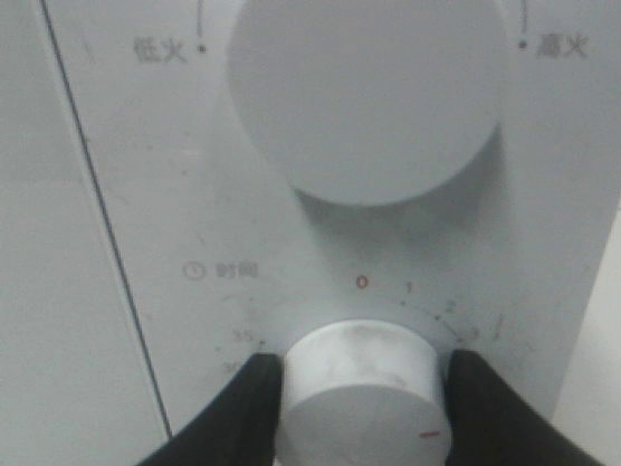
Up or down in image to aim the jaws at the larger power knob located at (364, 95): up
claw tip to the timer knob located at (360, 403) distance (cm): 1.4
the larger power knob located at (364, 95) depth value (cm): 7.2
